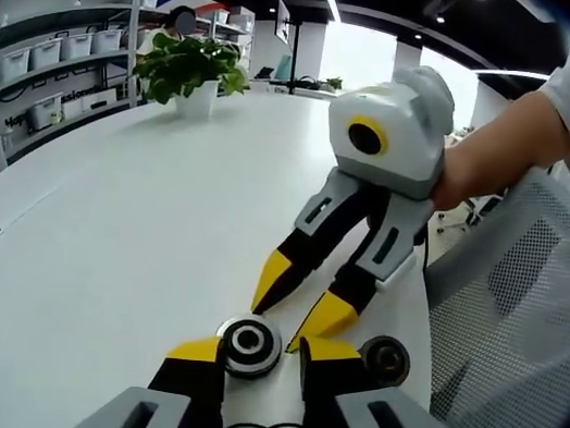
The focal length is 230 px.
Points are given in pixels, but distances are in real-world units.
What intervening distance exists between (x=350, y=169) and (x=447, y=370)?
195 millimetres

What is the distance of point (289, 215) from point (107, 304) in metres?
0.216

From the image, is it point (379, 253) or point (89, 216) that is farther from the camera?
point (89, 216)

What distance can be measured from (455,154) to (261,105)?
0.937 meters

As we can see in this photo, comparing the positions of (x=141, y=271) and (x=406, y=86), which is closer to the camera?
(x=406, y=86)

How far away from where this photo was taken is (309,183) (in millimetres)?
351

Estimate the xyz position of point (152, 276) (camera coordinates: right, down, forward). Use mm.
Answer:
(-115, 52, 173)

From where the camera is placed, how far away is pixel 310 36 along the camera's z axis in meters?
4.037

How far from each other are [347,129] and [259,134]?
444 millimetres

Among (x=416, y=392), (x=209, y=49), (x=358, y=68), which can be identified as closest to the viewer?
(x=416, y=392)

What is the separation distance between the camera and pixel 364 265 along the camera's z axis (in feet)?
0.424

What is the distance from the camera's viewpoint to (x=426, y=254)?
23.5 cm

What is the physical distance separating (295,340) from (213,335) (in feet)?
0.192

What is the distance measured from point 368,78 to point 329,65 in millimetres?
892

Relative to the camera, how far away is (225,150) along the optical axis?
1.401 feet

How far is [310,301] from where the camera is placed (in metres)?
0.177

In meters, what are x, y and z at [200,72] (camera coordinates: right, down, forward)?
(-0.238, -0.421, 0.552)

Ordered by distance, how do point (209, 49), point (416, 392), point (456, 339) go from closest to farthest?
point (416, 392) → point (456, 339) → point (209, 49)

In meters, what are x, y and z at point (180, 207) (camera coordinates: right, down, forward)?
(-0.127, -0.010, 0.259)

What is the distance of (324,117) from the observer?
34.96 inches

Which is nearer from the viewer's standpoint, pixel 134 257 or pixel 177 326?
pixel 177 326

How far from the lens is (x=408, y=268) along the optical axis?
121 millimetres

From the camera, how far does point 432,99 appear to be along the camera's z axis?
10.3 cm
